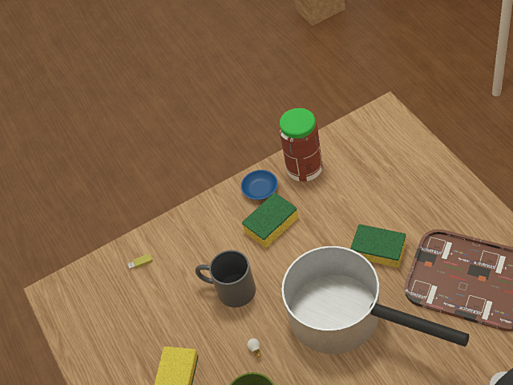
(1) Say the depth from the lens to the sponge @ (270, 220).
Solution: 1.62 meters
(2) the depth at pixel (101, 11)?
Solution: 3.17 meters
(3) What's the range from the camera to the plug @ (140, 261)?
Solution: 1.64 meters
